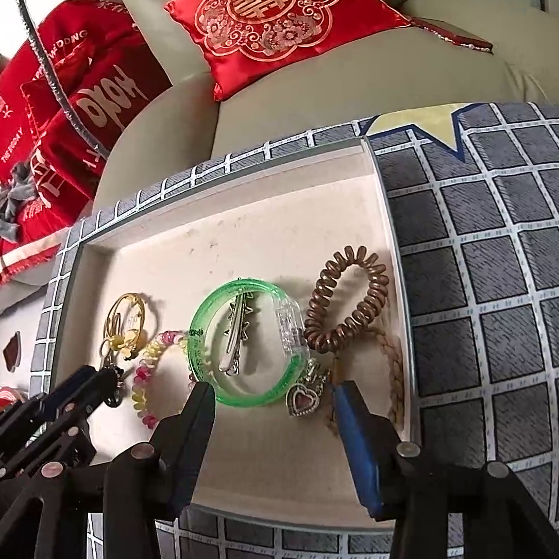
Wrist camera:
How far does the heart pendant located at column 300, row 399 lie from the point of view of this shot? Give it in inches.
Approximately 6 in.
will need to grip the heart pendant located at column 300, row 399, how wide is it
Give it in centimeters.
Approximately 2 cm.
